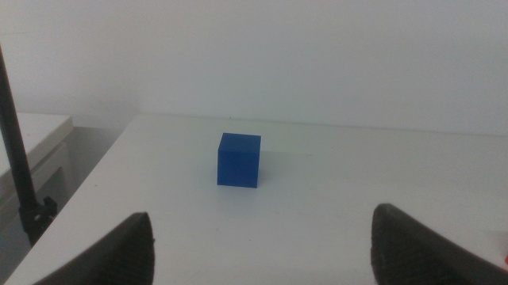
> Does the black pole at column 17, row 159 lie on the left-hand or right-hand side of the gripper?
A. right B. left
B
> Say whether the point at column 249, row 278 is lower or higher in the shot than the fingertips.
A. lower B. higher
A
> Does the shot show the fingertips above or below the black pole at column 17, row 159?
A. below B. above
A
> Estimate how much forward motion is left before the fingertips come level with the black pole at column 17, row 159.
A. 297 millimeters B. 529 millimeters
A
